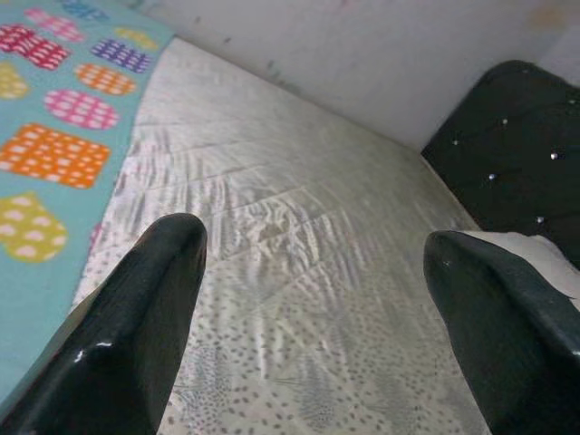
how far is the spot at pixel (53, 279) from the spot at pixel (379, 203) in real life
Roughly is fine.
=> Roughly 34 inches.
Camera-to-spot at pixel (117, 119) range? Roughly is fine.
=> Roughly 30 inches.
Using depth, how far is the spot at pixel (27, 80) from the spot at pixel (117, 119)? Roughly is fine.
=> Roughly 7 inches.
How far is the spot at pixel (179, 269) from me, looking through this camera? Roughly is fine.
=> Roughly 3 inches.
